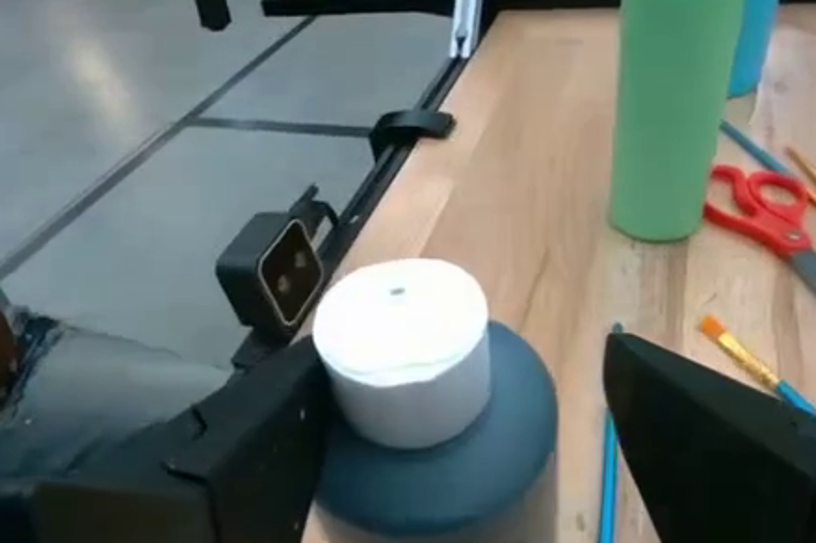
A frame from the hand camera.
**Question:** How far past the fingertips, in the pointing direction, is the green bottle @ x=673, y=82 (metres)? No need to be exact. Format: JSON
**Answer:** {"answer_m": 0.18}

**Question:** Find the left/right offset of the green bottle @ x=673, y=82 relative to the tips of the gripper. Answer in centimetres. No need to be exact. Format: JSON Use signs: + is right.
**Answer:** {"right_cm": 11}

